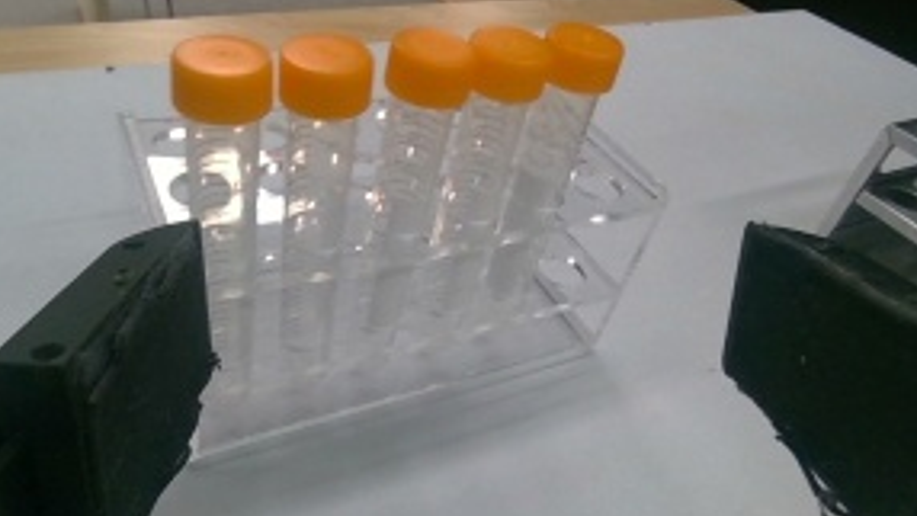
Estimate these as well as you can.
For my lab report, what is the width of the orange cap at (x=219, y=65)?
Roughly 2 cm.
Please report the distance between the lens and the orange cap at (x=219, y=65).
Roughly 14 cm.
